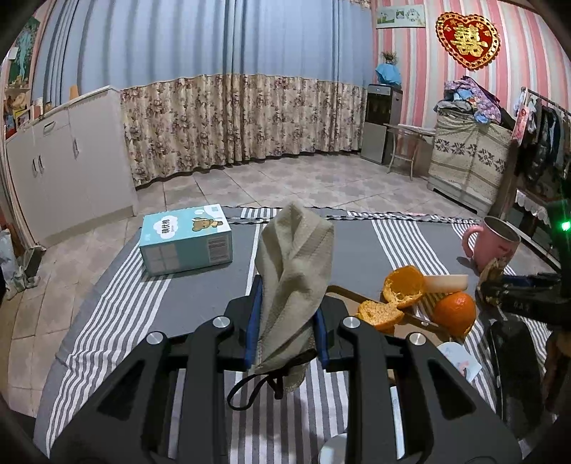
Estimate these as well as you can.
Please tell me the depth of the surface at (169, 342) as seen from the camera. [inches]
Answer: 2.5 in
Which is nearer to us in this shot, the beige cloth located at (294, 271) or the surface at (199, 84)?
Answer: the beige cloth located at (294, 271)
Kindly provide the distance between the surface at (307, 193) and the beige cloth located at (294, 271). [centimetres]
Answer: 156.3 cm
